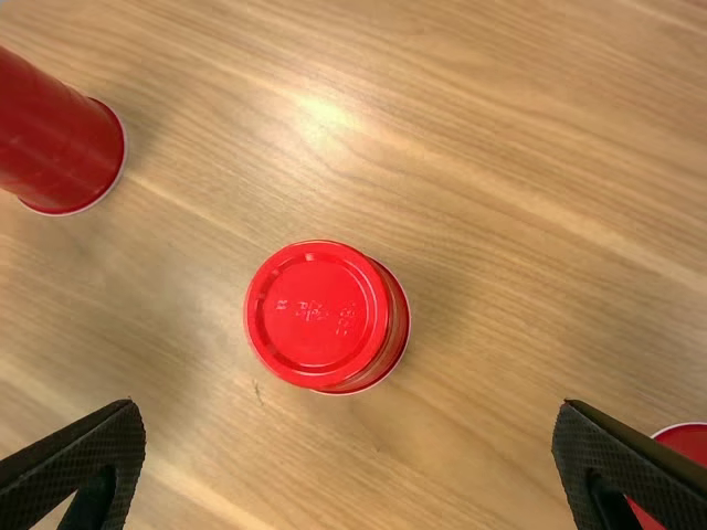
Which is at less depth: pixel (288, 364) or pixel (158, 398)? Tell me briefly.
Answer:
Pixel (288, 364) is nearer.
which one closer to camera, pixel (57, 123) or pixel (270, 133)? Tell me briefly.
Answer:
Closer: pixel (57, 123)
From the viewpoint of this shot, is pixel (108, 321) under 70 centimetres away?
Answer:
yes
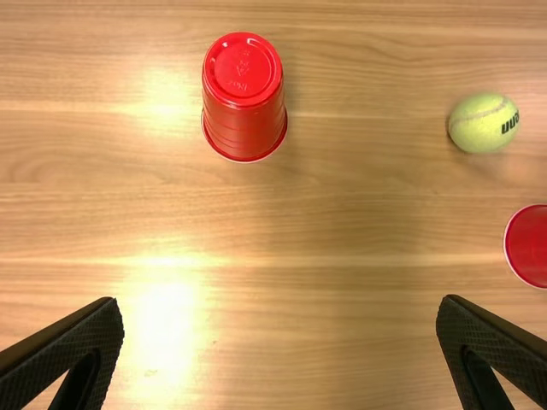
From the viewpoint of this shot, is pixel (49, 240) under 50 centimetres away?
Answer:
yes
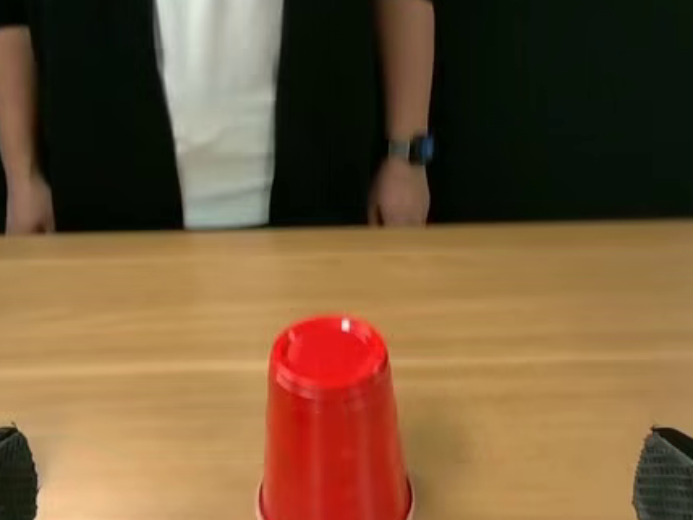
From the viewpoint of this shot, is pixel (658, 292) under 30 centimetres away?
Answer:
no
